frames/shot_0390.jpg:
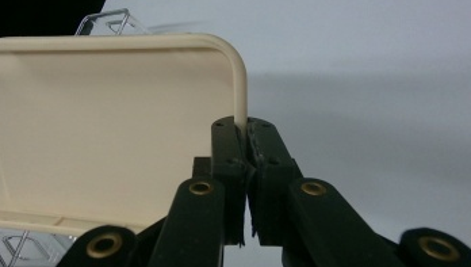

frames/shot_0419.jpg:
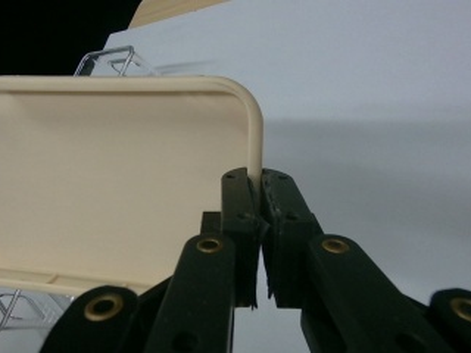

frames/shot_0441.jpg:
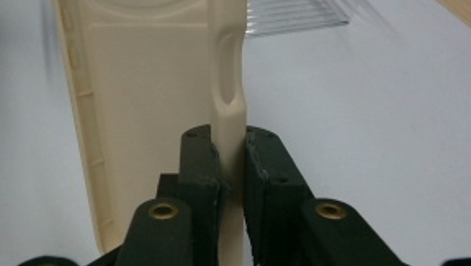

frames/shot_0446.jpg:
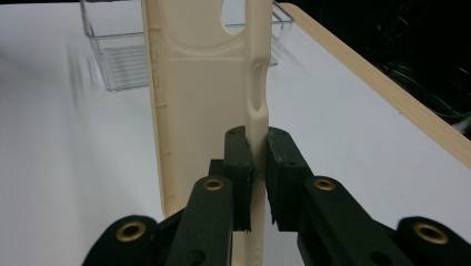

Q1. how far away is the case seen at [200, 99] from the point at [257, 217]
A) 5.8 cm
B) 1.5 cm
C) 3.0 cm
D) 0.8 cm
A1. A) 5.8 cm

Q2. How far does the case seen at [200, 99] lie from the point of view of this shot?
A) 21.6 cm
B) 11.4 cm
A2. B) 11.4 cm

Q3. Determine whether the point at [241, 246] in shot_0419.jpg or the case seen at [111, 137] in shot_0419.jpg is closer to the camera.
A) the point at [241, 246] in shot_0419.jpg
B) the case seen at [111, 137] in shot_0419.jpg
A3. A) the point at [241, 246] in shot_0419.jpg

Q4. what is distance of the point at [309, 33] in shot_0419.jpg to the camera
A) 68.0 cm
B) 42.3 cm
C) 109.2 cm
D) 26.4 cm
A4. D) 26.4 cm

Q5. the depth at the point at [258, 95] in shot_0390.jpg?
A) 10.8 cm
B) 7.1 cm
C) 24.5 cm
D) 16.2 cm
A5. C) 24.5 cm

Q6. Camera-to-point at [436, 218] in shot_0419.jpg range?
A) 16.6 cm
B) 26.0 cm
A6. A) 16.6 cm

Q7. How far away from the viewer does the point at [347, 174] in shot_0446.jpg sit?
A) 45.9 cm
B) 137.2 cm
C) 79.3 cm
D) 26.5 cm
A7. D) 26.5 cm

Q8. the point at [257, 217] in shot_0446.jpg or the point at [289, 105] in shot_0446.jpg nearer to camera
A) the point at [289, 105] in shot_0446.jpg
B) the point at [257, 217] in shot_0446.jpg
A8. B) the point at [257, 217] in shot_0446.jpg

